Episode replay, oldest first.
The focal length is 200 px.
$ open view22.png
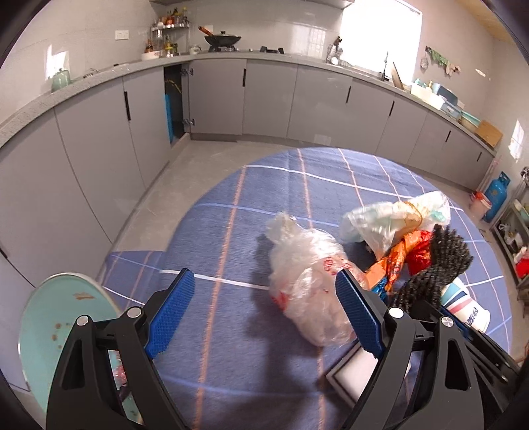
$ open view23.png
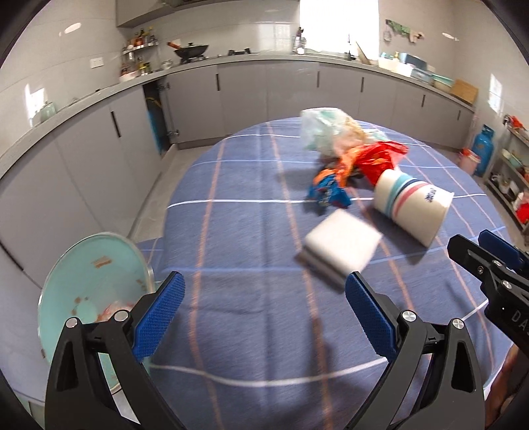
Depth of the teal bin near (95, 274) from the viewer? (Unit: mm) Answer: 238mm.
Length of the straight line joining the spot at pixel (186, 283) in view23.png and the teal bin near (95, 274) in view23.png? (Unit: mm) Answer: 230mm.
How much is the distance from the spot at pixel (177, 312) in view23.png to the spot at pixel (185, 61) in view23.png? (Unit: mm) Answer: 1972mm.
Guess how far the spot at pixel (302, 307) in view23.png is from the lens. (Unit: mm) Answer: 141mm.
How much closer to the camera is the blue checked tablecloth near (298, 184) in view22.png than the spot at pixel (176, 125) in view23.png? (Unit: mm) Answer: 1267mm.
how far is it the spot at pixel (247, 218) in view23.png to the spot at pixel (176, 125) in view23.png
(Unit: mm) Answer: 1739mm.
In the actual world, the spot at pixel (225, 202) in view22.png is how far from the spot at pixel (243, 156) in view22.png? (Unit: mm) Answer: 1385mm.
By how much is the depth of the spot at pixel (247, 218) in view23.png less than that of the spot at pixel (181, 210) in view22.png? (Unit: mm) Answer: 860mm.
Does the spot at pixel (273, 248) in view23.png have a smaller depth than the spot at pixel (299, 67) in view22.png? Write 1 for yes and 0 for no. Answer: 1
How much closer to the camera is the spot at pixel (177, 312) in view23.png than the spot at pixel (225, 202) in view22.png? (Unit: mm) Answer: 103mm.
